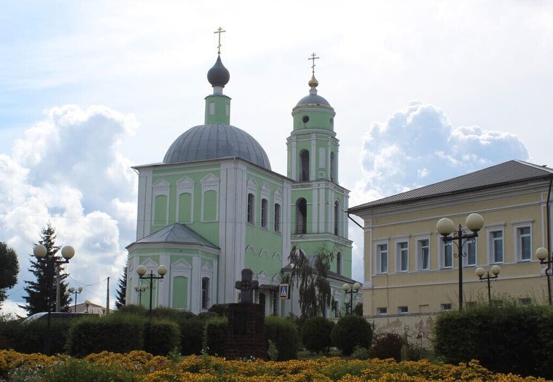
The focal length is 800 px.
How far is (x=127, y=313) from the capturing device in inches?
665

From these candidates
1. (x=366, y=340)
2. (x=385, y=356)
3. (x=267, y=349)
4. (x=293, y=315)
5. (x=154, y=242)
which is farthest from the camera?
(x=154, y=242)

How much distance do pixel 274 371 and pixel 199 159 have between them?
24430 millimetres

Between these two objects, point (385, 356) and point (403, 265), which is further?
point (403, 265)

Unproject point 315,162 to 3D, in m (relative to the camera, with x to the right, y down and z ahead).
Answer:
(1.79, -1.30, 36.69)

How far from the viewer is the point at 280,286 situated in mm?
32806

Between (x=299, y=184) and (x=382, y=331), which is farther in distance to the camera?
(x=299, y=184)

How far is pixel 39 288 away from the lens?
117 feet

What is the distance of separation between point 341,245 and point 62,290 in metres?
20.1

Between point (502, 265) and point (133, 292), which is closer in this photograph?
point (502, 265)

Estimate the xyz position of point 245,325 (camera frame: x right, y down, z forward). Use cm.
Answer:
(-57, 246, 1469)

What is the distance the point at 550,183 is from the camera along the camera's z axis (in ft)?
52.5

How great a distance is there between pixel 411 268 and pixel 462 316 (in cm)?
1013

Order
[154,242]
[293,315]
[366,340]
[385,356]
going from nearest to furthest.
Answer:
[385,356]
[366,340]
[293,315]
[154,242]

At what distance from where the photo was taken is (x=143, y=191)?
98.1ft

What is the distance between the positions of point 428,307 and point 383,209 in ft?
12.4

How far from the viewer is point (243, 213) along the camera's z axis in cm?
3187

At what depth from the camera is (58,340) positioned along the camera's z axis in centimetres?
1631

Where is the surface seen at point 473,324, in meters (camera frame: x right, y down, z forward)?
(2.72, 1.84, 11.03)

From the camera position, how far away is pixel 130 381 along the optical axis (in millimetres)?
8562

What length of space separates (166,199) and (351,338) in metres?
11.8

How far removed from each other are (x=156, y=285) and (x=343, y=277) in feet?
54.0

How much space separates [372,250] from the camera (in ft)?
81.2
